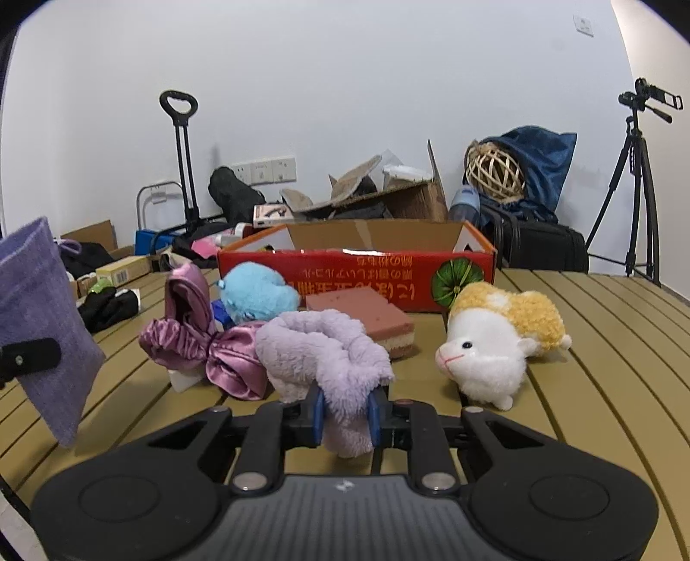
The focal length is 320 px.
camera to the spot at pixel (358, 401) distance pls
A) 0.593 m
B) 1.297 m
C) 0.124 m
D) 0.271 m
C
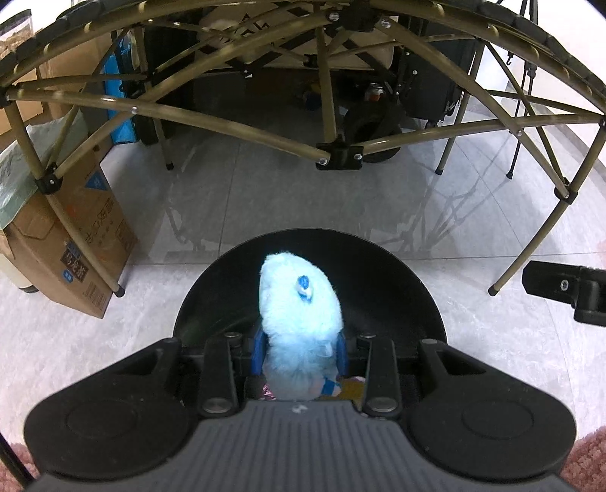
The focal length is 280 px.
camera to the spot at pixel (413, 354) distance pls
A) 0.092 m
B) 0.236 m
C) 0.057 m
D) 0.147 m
A
